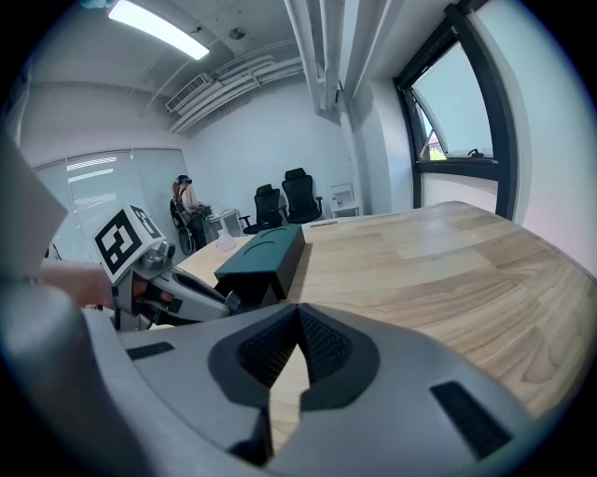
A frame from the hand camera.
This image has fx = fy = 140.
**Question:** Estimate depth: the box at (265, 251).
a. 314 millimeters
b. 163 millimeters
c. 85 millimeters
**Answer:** a

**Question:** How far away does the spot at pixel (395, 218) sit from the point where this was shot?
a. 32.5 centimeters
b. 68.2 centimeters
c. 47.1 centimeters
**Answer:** c

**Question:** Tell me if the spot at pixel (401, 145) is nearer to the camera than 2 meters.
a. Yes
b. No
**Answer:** a

